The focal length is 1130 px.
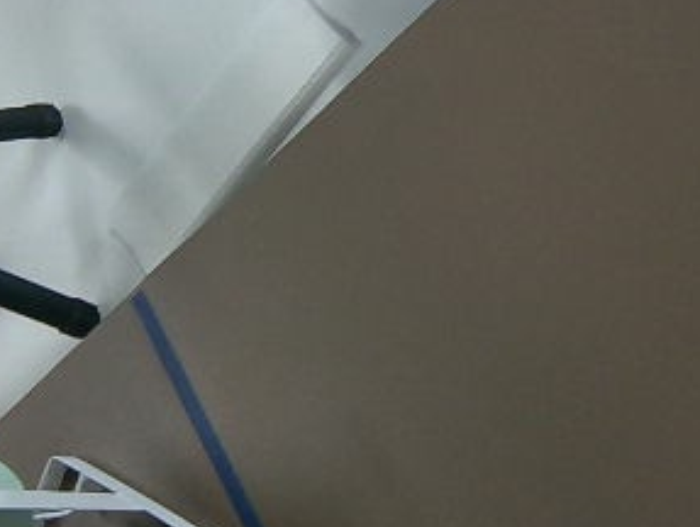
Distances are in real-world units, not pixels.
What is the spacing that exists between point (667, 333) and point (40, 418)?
369mm

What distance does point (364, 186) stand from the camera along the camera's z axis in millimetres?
577

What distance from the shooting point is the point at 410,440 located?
53.5 centimetres

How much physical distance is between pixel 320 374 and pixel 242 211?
0.11 metres

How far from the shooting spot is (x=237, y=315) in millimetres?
606

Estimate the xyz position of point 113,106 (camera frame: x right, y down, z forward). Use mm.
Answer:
(-169, -114, 842)

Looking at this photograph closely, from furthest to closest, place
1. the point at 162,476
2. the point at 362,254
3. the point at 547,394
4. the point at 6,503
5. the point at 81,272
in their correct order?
the point at 81,272 → the point at 162,476 → the point at 362,254 → the point at 6,503 → the point at 547,394

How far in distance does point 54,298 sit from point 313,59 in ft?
0.76

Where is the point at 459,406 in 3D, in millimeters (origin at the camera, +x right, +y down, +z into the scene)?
(51, 66, 523)

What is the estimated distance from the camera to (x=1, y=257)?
0.87 meters

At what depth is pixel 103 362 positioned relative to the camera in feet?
2.14

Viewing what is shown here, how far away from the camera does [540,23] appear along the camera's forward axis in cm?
54.0

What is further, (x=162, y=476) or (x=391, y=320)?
(x=162, y=476)

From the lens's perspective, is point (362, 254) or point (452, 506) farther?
point (362, 254)

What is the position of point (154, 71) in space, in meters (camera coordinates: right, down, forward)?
(-0.138, -0.137, 0.825)

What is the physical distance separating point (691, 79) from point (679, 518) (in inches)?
7.52

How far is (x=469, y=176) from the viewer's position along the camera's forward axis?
0.55 m

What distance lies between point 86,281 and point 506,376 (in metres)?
0.40

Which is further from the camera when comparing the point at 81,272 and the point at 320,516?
the point at 81,272

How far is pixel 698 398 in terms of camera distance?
0.46 m

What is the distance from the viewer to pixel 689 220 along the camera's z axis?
1.573ft

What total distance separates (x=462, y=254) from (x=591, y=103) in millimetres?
94

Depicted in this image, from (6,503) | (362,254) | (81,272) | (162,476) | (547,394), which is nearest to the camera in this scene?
(547,394)
